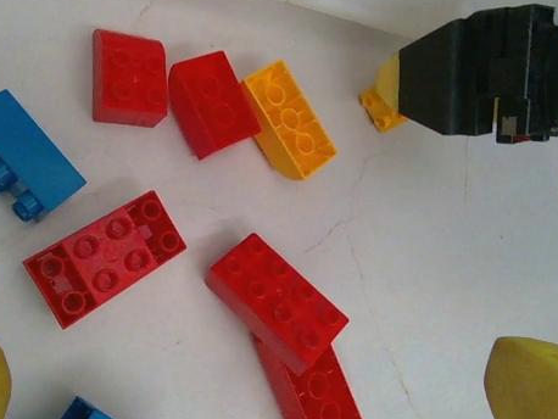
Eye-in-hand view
If a line-scan sensor read this frame column by column starting from the right edge, which would it capture first, the held lego at (378, 111) or the orange-yellow lego at (293, 119)?
1. the held lego 2. the orange-yellow lego
=> 1
Passing an item from the spot of the held lego at (378, 111) to the spot of the orange-yellow lego at (293, 119), which image direction does it move: right or left?
1. left 2. right
=> 1
